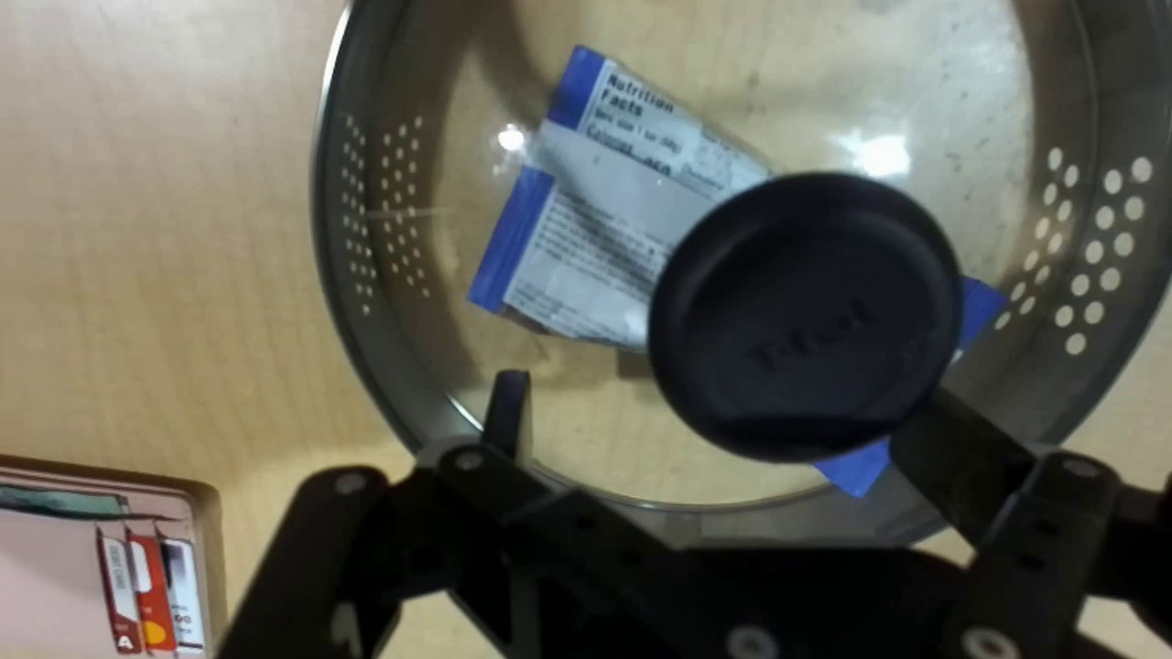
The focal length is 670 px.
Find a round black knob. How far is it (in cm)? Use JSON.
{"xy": [806, 311], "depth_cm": 12.1}
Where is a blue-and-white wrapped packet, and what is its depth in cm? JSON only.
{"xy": [605, 211], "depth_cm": 17.2}
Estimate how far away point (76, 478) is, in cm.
21.6
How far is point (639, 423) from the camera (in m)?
0.21
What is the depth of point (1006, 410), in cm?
20.8
